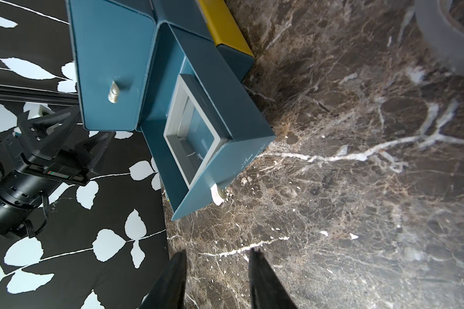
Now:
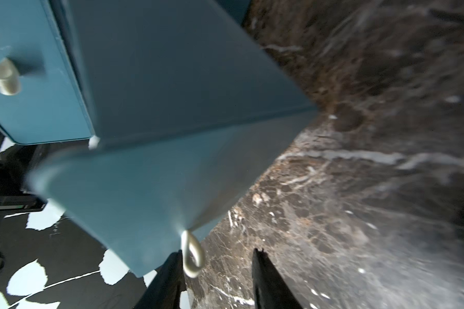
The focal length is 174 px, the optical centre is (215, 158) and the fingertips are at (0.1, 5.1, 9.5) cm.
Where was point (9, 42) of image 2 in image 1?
[119, 73]
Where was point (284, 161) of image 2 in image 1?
[262, 157]
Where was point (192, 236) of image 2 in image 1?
[220, 186]
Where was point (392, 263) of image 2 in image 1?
[304, 203]
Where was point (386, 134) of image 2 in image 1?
[305, 147]
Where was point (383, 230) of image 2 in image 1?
[302, 189]
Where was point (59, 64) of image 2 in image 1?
[139, 86]
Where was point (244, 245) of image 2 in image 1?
[232, 213]
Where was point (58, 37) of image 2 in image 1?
[146, 74]
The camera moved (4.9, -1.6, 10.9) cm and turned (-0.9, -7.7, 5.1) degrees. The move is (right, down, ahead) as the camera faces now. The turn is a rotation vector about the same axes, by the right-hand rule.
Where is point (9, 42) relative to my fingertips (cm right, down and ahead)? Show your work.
Same point in image 1: (119, 73)
Lens distortion: small
With the camera's turn undone = (119, 73) rotated by (0.9, 7.7, -5.1) degrees = (140, 83)
Shift in x = 140 - 9 = 131 px
Pixels from centre = 140 - 215 = -75 px
Depth = (focal length · move right - pixels from centre · move ahead) / shift = (174 · 4.9 - (-75) · 10.9) / 131 = (852.6 - (-817.5)) / 131 = 1670.1 / 131 = 12.7 cm
Right of the camera ≈ -15.0 cm
Down from the camera ≈ -7.9 cm
Offset = (right, down, depth) - fingertips = (-15.0, -7.9, 12.7) - (0.1, 5.1, 9.5) = (-15.1, -13.0, 3.2) cm
Would closing now pinch that exact spot? no
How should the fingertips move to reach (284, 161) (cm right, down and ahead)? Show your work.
Same point in image 1: (262, 157)
Lens distortion: small
With the camera's turn undone = (262, 157) rotated by (0.9, 7.7, -5.1) degrees = (288, 149)
Shift in y = 149 - 161 = -12 px
Pixels from centre = 149 - 158 = -9 px
Depth = (focal length · move down - pixels from centre · move ahead) / shift = (174 · (-1.6) - (-9) · 10.9) / (-12) = (-278.4 - (-98.1)) / (-12) = -180.3 / (-12) = 15.0 cm
Right of the camera = (x - centre x) · depth / focal length = (284 - 215) · 15.0 / 174 = 5.9 cm
Down from the camera = (y - centre y) · depth / focal length = (161 - 158) · 15.0 / 174 = 0.3 cm
Offset = (right, down, depth) - fingertips = (5.9, 0.3, 15.0) - (0.1, 5.1, 9.5) = (5.8, -4.8, 5.5) cm
Would closing now pinch that exact spot? no
